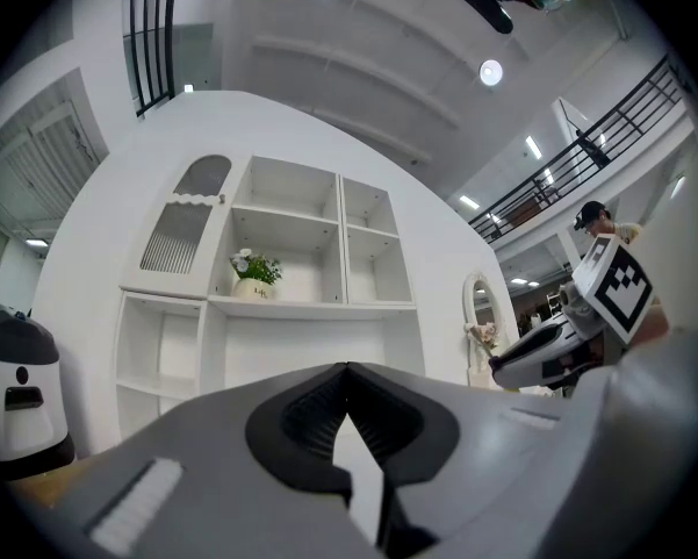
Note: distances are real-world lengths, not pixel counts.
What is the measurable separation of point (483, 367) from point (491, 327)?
0.950ft

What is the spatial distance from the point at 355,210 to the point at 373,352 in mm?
778

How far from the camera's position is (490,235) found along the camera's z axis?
3984 mm

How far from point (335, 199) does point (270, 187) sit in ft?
1.18

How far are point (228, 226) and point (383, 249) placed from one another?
662mm

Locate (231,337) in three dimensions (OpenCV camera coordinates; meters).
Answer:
(-0.443, 0.220, 0.573)

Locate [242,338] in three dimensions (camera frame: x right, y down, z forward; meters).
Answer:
(-0.406, 0.226, 0.589)

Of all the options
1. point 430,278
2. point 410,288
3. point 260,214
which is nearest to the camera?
point 260,214

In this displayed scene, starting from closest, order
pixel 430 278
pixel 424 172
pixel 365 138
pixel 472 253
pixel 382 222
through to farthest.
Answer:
pixel 382 222
pixel 430 278
pixel 472 253
pixel 365 138
pixel 424 172

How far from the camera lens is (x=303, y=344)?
67.4cm

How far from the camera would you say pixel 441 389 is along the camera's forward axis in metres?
0.07

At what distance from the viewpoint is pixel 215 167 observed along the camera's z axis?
506mm

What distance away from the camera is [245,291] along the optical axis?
477 mm

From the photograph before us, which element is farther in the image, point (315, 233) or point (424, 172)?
point (424, 172)

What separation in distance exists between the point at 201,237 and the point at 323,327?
0.56 m

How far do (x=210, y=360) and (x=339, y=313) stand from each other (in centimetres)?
43.0

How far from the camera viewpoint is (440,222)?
1.50 m

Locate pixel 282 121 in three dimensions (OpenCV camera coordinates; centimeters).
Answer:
(-58.6, -140.6, 118.4)

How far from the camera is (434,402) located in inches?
2.39

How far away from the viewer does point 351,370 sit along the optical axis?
0.10 meters

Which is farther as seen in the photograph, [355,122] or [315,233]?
[355,122]

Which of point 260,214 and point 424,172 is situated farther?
point 424,172

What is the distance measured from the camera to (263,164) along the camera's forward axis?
0.66 meters
